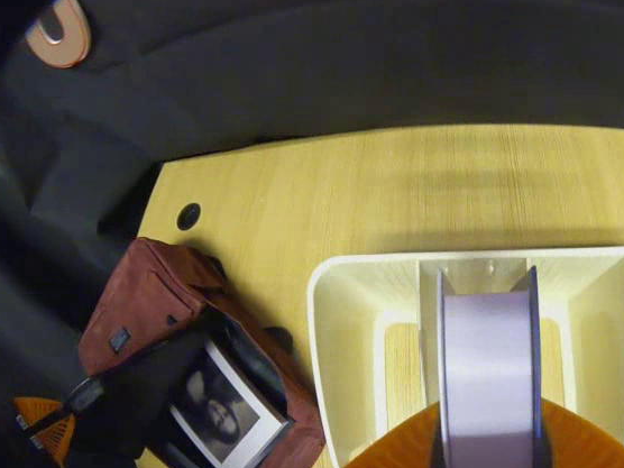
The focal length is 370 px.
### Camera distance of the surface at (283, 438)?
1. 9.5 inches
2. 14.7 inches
2

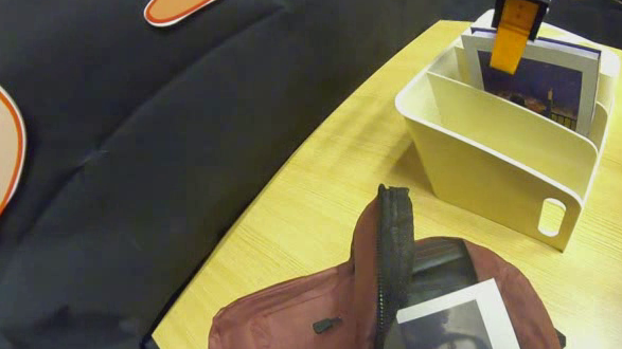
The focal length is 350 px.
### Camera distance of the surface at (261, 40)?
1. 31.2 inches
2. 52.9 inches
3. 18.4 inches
3

